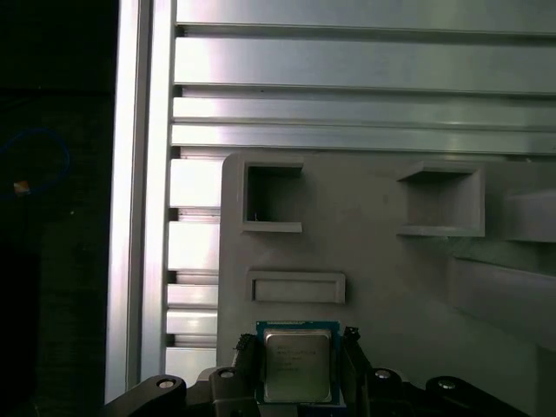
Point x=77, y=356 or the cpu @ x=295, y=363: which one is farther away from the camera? point x=77, y=356
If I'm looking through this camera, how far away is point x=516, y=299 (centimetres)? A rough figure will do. approx. 16 cm
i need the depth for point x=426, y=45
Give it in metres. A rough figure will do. approx. 0.22 m
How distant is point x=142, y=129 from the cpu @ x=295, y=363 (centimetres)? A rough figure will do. approx. 17 cm
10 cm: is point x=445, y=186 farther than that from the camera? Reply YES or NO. YES
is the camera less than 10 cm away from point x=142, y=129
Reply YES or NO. NO
